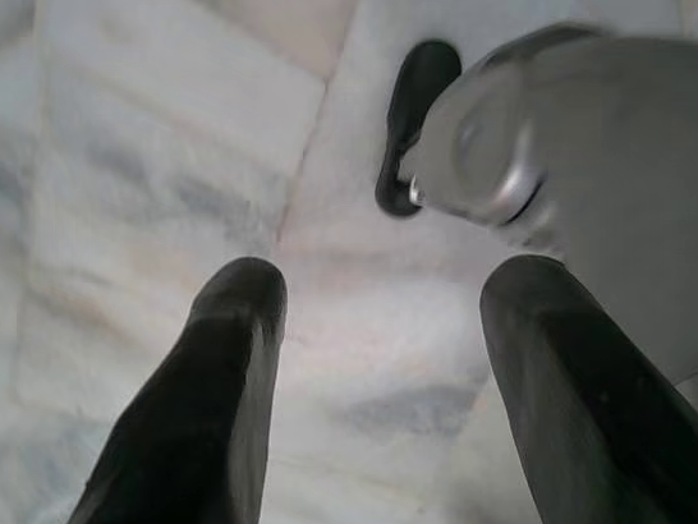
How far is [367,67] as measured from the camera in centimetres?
53.6

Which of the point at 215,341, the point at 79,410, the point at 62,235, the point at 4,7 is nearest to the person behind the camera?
the point at 215,341

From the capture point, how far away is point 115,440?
6.0 centimetres

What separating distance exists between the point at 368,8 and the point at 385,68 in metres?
0.060

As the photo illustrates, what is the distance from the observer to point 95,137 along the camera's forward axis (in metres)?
0.542

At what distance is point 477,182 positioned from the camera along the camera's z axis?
9.12 inches

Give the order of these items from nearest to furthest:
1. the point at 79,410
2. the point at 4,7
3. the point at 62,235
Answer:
the point at 4,7 → the point at 62,235 → the point at 79,410

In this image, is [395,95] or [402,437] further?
[402,437]

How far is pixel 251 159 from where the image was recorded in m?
0.557

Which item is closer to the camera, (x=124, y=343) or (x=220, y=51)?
(x=220, y=51)

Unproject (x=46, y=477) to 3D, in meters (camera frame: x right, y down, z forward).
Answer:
(-0.399, 0.284, 0.671)

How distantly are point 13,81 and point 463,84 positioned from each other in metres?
0.484

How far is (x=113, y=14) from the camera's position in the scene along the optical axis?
50.3 centimetres

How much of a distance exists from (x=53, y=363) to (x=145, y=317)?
134mm

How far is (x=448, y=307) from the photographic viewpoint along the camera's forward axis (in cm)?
61.7

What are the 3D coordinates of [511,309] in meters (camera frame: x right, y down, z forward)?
(0.028, 0.008, 0.089)

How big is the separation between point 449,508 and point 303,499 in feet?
0.658

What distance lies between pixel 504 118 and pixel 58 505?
0.761 m

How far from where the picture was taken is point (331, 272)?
0.601m

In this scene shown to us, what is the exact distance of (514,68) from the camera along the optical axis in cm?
21.5

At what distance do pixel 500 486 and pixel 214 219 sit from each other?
51.6 centimetres

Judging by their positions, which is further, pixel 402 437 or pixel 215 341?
pixel 402 437

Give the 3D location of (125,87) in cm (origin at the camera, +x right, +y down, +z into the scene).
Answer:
(-23.0, -18.0, 52.7)
